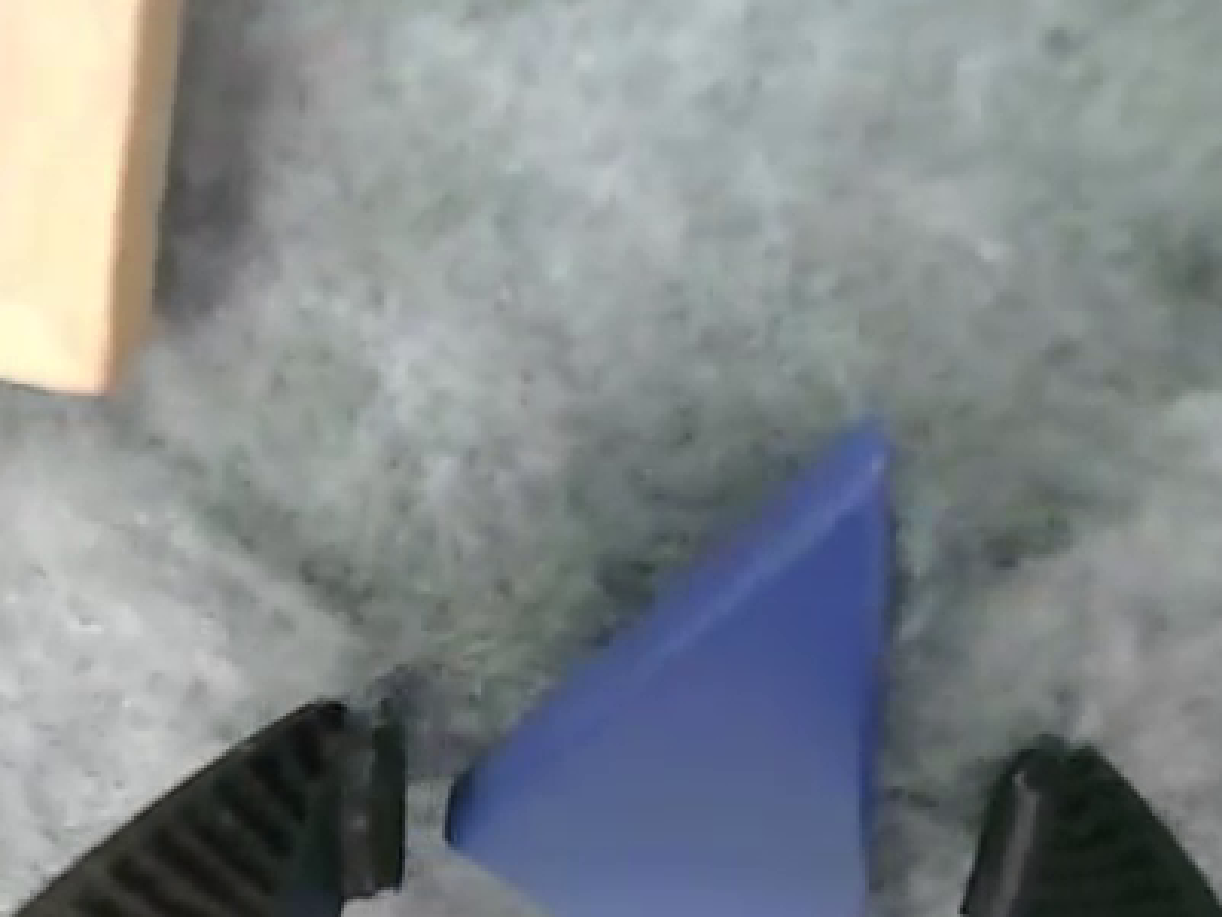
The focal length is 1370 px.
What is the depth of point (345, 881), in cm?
11.7
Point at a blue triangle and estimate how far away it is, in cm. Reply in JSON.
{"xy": [684, 802], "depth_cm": 11.6}
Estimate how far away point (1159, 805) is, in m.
0.120
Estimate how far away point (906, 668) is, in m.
0.116
